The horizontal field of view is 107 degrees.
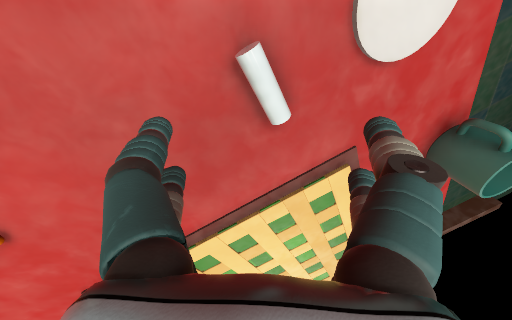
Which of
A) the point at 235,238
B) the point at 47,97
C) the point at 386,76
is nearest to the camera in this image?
the point at 47,97

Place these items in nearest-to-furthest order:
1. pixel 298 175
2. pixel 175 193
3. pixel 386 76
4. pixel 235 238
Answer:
pixel 175 193
pixel 386 76
pixel 298 175
pixel 235 238

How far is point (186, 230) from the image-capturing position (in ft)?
1.023

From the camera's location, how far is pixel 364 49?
0.208 m

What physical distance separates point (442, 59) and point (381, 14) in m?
0.131

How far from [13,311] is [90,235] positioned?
23.5 cm

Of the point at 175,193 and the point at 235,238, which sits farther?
the point at 235,238

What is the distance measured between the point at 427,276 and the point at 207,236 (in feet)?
1.075

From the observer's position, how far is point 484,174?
0.271 m

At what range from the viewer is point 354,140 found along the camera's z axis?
289 millimetres

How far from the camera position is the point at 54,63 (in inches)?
6.28

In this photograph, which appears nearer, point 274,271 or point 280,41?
point 280,41

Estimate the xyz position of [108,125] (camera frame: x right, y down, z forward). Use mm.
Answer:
(-151, -35, 196)

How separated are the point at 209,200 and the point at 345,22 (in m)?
0.273

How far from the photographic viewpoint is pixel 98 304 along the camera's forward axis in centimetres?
3.1

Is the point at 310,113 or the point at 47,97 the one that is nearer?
the point at 47,97

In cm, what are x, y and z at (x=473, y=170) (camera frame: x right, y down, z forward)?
(32.0, 1.5, 28.2)

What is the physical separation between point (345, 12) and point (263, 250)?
0.382m

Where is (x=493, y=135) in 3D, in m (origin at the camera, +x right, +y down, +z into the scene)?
(0.353, -0.036, 0.285)

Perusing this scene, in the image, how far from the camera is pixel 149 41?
166mm

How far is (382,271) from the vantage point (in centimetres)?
3.9

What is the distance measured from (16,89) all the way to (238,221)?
0.285 m

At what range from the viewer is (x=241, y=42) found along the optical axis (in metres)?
0.183
